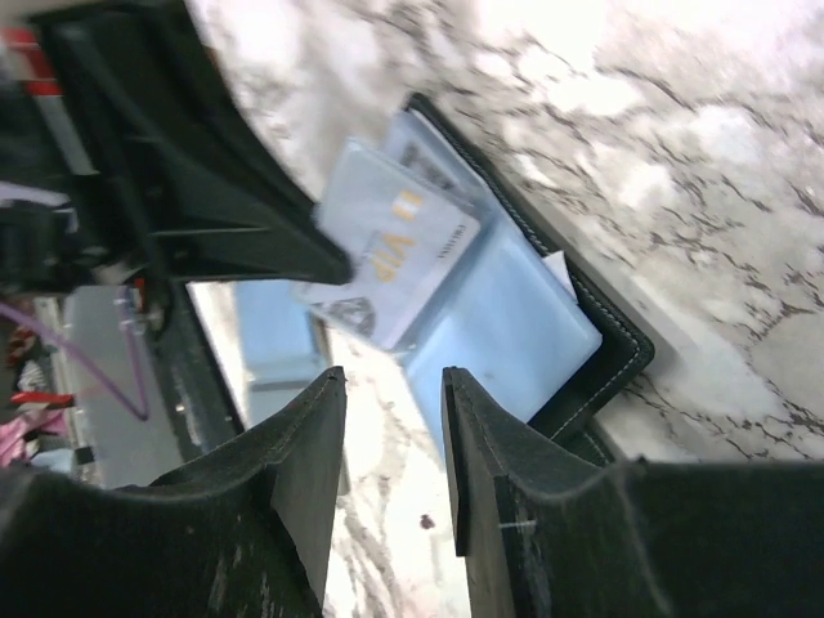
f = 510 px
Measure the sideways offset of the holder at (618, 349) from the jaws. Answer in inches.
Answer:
2.8 inches to the right
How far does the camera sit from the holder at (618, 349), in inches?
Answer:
Approximately 6.3 inches
